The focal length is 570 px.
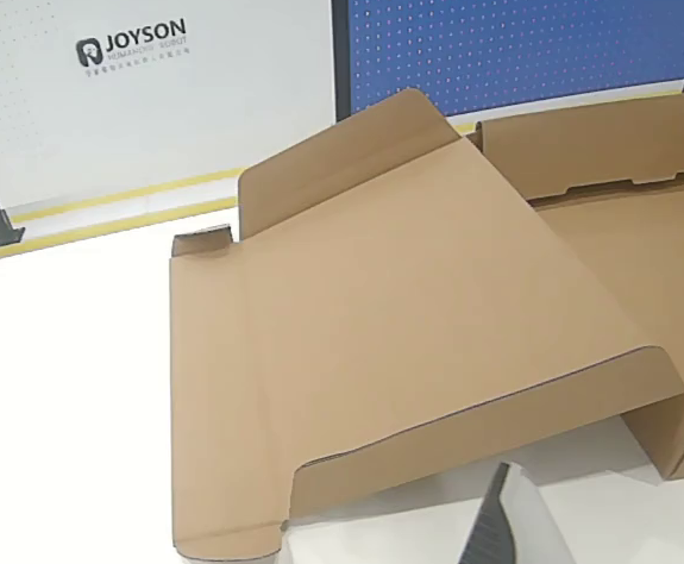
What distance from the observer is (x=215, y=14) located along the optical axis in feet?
7.415

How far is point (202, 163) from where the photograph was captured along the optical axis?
2.535m

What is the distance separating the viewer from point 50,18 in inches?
82.71

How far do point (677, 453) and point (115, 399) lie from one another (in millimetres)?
339

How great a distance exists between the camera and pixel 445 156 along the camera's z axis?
0.528 metres

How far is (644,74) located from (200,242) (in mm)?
2741

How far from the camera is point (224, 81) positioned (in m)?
2.383

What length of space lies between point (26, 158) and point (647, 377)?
8.352 ft

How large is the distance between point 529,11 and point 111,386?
8.337 feet

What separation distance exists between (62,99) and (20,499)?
2292 millimetres

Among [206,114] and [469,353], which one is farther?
[206,114]

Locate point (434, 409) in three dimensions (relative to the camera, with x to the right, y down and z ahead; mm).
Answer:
(51, 70, 326)

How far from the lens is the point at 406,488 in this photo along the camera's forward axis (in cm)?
32.5

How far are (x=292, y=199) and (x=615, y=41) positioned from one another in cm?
255.2

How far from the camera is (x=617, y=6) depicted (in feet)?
8.620

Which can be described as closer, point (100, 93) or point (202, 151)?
point (100, 93)

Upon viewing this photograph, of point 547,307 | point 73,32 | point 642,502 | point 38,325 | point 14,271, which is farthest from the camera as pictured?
point 73,32

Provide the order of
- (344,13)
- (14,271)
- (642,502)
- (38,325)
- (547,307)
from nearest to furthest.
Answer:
(642,502) → (547,307) → (38,325) → (14,271) → (344,13)

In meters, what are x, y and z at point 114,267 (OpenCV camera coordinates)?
(-0.212, -0.020, 0.531)

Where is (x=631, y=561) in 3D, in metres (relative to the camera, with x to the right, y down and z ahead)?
(0.145, 0.137, 0.292)

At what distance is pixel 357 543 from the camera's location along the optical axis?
0.296 meters

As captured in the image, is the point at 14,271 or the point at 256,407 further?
the point at 14,271

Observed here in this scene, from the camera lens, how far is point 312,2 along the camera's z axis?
2331mm
